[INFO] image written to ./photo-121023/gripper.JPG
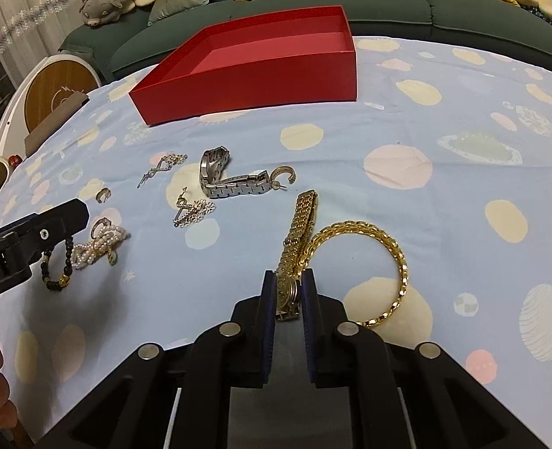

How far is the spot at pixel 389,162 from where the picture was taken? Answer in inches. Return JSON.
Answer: {"result_in": 7}
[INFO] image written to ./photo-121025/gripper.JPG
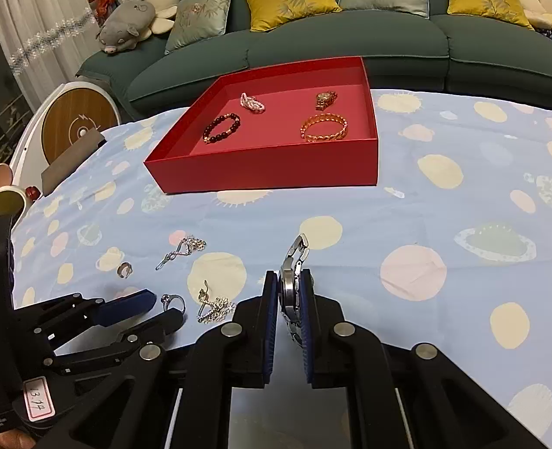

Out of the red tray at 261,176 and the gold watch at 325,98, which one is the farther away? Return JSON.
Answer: {"result": "gold watch"}
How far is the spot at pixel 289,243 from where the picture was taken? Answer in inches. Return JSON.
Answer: {"result_in": 8}
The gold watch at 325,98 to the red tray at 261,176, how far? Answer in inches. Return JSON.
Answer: {"result_in": 7}
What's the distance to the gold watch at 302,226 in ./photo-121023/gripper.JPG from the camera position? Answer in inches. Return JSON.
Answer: {"result_in": 6}
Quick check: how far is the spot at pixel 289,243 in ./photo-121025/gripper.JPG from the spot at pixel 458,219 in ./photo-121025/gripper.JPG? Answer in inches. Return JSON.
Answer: {"result_in": 6}
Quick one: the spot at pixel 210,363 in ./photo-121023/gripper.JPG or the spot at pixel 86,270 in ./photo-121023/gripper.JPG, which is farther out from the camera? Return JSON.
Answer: {"result": "spot at pixel 86,270 in ./photo-121023/gripper.JPG"}
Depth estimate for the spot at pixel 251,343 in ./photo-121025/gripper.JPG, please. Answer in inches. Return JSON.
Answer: {"result_in": 3}
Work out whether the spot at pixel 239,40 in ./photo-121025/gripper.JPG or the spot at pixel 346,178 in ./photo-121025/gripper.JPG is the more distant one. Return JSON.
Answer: {"result": "spot at pixel 239,40 in ./photo-121025/gripper.JPG"}
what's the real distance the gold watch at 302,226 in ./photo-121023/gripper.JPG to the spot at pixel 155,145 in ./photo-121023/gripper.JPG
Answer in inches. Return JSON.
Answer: {"result_in": 7}
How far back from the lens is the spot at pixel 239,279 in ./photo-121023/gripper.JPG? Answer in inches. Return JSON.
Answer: {"result_in": 6}
